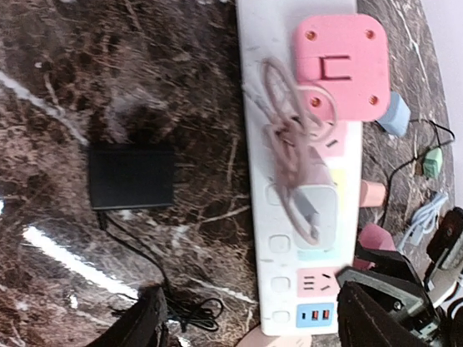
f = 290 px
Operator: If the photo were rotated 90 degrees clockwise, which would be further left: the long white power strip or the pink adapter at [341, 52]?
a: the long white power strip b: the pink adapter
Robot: a
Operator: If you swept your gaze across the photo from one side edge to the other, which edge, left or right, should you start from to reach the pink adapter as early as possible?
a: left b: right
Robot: b
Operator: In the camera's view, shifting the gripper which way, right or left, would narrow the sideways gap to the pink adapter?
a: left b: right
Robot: b
